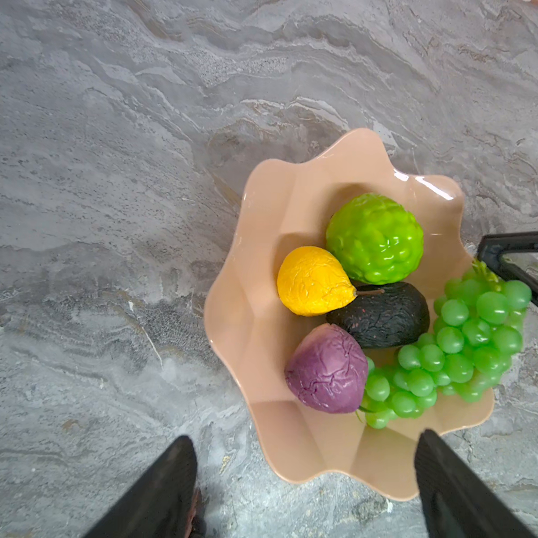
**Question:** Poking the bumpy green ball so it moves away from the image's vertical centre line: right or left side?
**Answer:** Left.

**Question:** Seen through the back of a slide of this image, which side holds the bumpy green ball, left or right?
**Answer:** Left.

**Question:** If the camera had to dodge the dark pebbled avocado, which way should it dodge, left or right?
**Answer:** Left.

